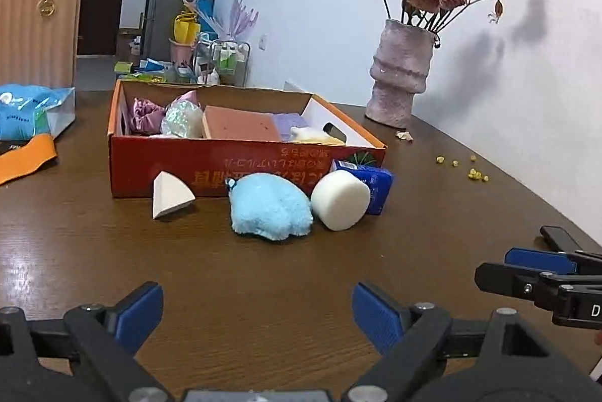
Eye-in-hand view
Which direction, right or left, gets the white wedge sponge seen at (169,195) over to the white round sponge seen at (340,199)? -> right
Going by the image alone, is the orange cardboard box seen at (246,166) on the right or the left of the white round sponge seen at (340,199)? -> left
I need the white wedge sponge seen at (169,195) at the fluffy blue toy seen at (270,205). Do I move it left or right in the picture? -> right
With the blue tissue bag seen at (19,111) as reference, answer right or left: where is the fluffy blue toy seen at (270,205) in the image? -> right
